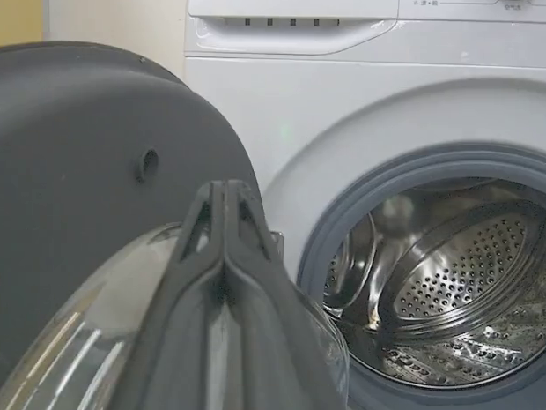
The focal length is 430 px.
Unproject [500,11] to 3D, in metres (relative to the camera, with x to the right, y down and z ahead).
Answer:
(0.199, -0.170, 0.380)

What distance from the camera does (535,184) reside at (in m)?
0.425

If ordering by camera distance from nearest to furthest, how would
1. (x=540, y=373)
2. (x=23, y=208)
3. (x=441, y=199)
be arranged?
(x=23, y=208) → (x=540, y=373) → (x=441, y=199)

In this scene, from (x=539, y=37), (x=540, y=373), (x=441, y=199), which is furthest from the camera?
(x=441, y=199)

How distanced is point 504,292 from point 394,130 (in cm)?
52.3

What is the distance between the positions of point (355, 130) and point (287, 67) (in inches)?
3.61

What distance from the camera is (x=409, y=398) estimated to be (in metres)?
0.552

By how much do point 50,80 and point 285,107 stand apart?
27.0 centimetres

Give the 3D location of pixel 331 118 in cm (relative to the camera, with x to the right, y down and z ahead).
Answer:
(5.6, -8.4, 42.0)

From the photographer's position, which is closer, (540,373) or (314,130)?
(314,130)

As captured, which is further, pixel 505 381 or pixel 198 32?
pixel 505 381

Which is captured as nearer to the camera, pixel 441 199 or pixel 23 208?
pixel 23 208

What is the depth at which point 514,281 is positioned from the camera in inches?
31.56

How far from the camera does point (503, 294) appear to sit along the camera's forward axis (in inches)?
31.66

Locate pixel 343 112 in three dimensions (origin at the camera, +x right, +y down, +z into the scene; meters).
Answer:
(0.067, -0.089, 0.418)

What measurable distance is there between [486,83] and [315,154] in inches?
6.60

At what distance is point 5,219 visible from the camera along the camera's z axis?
6.05 inches

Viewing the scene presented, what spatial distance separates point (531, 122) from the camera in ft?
1.350

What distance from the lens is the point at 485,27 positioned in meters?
0.385

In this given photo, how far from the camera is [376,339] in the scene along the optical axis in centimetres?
86.1

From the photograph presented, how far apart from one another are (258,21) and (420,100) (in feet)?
0.565

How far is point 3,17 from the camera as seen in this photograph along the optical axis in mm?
815

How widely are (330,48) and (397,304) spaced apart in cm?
60.8
